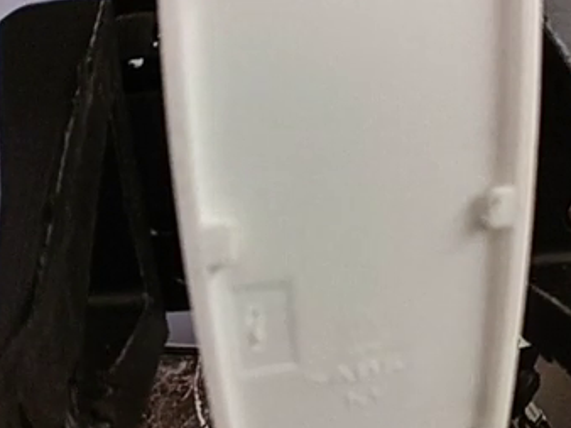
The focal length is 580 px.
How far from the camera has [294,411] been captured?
5.4 cm

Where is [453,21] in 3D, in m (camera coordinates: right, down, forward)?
(0.014, -0.017, 0.047)

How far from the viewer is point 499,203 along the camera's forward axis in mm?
50

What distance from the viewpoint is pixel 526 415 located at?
0.535 m

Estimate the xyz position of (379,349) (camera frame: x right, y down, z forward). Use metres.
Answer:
(0.009, 0.013, 0.053)

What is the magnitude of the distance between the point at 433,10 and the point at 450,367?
34 millimetres

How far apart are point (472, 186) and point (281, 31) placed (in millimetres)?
22

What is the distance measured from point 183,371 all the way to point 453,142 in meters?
0.610

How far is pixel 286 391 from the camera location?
53 mm

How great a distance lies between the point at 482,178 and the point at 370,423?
0.088 feet

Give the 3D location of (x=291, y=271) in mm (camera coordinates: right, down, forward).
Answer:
(0, 5, 50)

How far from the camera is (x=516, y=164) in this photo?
0.167 ft

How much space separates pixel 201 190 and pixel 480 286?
27mm

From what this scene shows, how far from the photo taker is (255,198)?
0.048 metres

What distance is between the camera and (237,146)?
0.047 meters

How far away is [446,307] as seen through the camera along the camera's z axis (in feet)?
0.173

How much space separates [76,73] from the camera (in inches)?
2.93
